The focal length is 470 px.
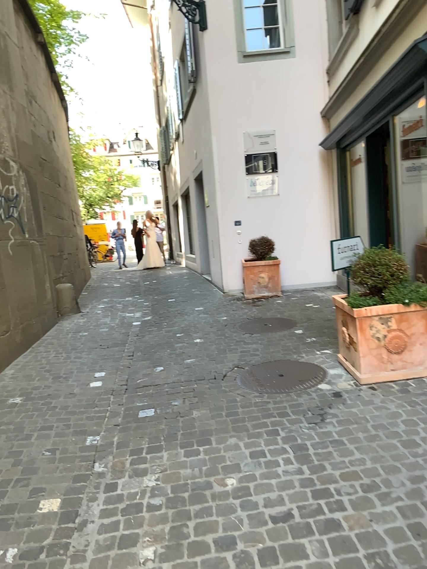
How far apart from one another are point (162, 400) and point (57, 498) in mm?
1209

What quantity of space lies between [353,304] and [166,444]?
163 centimetres

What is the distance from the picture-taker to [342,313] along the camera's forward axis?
11.6ft

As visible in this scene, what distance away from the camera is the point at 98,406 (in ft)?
11.4

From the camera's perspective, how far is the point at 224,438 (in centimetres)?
285

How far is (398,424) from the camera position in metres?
2.77

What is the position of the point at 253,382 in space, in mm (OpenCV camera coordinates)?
(304, 772, 3680)

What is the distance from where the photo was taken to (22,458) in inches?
110

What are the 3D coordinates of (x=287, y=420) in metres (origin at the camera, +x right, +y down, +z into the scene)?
(0.46, 0.87, 2.99)

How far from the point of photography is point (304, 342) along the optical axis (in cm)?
456

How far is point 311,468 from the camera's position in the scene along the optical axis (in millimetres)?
2428

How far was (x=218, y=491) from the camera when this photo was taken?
2.33 meters

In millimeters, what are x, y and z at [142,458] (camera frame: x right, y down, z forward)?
(-413, 1003, 2719)

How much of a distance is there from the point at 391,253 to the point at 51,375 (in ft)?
9.88

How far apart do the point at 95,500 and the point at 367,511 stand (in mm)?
1297

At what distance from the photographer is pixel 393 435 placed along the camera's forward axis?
2654 millimetres

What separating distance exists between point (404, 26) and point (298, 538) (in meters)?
3.96

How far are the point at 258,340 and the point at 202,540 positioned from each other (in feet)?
9.47
